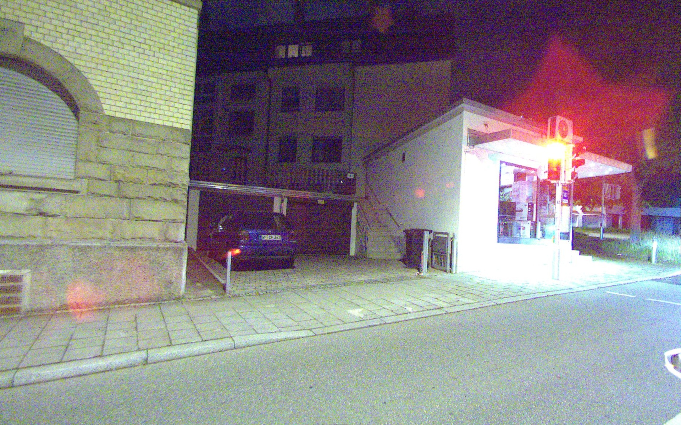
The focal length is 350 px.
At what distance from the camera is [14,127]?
4.76 metres

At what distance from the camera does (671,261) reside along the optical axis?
461 inches

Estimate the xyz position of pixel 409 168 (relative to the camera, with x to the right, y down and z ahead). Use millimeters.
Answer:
(2254, -1522, 11860)

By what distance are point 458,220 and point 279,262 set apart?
4.77 m

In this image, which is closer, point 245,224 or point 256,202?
point 245,224

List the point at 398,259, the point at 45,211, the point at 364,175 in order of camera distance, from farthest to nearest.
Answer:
1. the point at 364,175
2. the point at 398,259
3. the point at 45,211

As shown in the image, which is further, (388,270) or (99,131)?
(388,270)

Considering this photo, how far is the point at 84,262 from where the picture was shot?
194 inches

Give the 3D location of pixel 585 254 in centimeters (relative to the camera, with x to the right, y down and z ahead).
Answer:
(833, 132, 1201)

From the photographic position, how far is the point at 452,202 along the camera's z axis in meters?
9.12

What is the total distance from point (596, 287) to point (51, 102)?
10581 mm

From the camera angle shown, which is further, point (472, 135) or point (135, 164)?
point (472, 135)

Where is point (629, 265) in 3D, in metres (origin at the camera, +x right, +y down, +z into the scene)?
(8.87, 1.49, 10.83)

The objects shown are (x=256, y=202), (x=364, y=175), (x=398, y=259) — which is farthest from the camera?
(x=364, y=175)

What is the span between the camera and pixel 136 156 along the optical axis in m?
5.27

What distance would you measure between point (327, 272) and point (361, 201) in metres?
8.15

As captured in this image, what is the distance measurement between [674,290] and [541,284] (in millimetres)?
2808

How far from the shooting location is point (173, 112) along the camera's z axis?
219 inches

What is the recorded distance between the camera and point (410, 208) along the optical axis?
11.6 m

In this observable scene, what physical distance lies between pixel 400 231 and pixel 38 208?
9808 mm

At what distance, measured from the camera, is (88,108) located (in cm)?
498

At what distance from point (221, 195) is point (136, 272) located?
717cm

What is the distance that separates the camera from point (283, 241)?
841 cm
